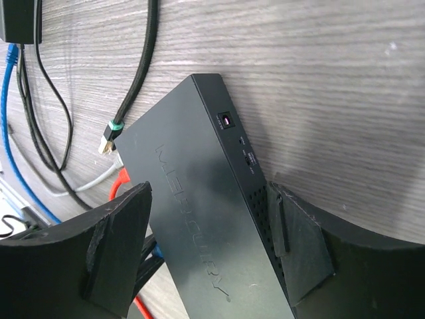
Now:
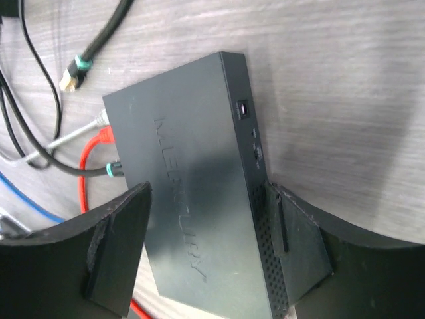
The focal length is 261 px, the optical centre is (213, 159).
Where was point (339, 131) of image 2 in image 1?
[273, 170]
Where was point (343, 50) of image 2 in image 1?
[274, 105]
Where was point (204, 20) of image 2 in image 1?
[175, 66]
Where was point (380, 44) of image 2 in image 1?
[299, 105]
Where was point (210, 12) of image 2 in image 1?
[179, 61]
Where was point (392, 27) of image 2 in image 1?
[306, 93]
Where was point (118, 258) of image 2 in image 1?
on the gripper
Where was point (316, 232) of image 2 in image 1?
on the gripper
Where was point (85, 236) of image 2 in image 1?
on the gripper
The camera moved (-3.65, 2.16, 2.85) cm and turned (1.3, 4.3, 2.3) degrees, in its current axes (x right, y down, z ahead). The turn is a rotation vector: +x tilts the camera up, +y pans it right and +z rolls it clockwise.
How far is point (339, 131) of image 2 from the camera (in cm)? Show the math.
Same point in image 1: (273, 170)
Lens distortion: small
Without the rotation = (273, 170) rotated by (-1.3, -4.3, -2.3) degrees = (253, 174)
Shift in x = 253 − 339 = -86 px
Pixels from centre = 253 − 213 = 40 px
Depth = (focal length × move right − pixels from centre × move ahead) ÷ shift = (261 × (-3.65) − 40 × 2.85) ÷ (-86) = (-952.65 − 114) ÷ (-86) = -1066.65 ÷ (-86) = 12.4 cm
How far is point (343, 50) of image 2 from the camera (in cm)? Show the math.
Same point in image 1: (274, 105)
Lens distortion: small
Without the rotation = (274, 105) rotated by (-1.3, -4.3, -2.3) degrees = (251, 110)
Shift in x = 251 − 343 = -92 px
Pixels from centre = 251 − 213 = 38 px
Depth = (focal length × move right − pixels from centre × move ahead) ÷ shift = (261 × (-3.65) − 38 × 2.85) ÷ (-92) = (-952.65 − 108.3) ÷ (-92) = -1060.95 ÷ (-92) = 11.5 cm
